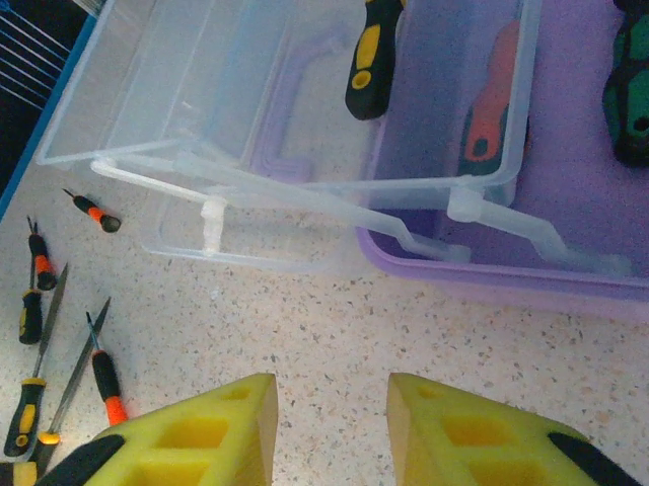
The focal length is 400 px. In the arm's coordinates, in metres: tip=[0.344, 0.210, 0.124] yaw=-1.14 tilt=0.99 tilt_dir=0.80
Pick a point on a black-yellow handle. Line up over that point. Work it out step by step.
Black-yellow handle: at (367, 56)
Spot straight below the gripper: (450, 411)
Gap right in the image ≈ 0.008 m, ignoring height (the point only appears left of the landing spot because of the viewpoint)
Gap up in the image ≈ 0.126 m
Image right, in the arm's axes = (cos(yaw), sin(yaw)) = (cos(-1.14), sin(-1.14)) = (0.418, -0.909)
Image up, in the arm's axes = (-sin(yaw), cos(yaw)) = (0.909, 0.418)
Move = gap right · image right + gap up · image up = 0.008 · (0.418, -0.909) + 0.126 · (0.909, 0.418) = (0.118, 0.045) m
Target = tip + move = (0.344, 0.210) + (0.118, 0.045) = (0.462, 0.255) m
Distance to move = √(0.118² + 0.045²) = 0.126 m
Lined up before moving (within 0.02 m)? 0.126 ≥ 0.02, so no
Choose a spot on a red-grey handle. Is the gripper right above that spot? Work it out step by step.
Red-grey handle: at (487, 111)
Spot straight below the gripper: (450, 411)
Gap right in the image ≈ 0.044 m
Gap up in the image ≈ 0.129 m
Image right, in the arm's axes = (cos(yaw), sin(yaw)) = (cos(-1.14), sin(-1.14)) = (0.418, -0.909)
Image up, in the arm's axes = (-sin(yaw), cos(yaw)) = (0.909, 0.418)
Move = gap right · image right + gap up · image up = 0.044 · (0.418, -0.909) + 0.129 · (0.909, 0.418) = (0.136, 0.014) m
Target = tip + move = (0.344, 0.210) + (0.136, 0.014) = (0.480, 0.224) m
Distance to move = √(0.136² + 0.014²) = 0.137 m
Lined up (within 0.02 m)? 0.137 ≥ 0.02, so no
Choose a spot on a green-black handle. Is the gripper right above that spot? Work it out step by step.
Green-black handle: at (629, 91)
Spot straight below the gripper: (450, 411)
Gap right in the image ≈ 0.096 m
Gap up in the image ≈ 0.115 m
Image right, in the arm's axes = (cos(yaw), sin(yaw)) = (cos(-1.14), sin(-1.14)) = (0.418, -0.909)
Image up, in the arm's axes = (-sin(yaw), cos(yaw)) = (0.909, 0.418)
Move = gap right · image right + gap up · image up = 0.096 · (0.418, -0.909) + 0.115 · (0.909, 0.418) = (0.145, -0.039) m
Target = tip + move = (0.344, 0.210) + (0.145, -0.039) = (0.489, 0.171) m
Distance to move = √(0.145² + (-0.039)²) = 0.150 m
Lined up (within 0.02 m)? 0.150 ≥ 0.02, so no
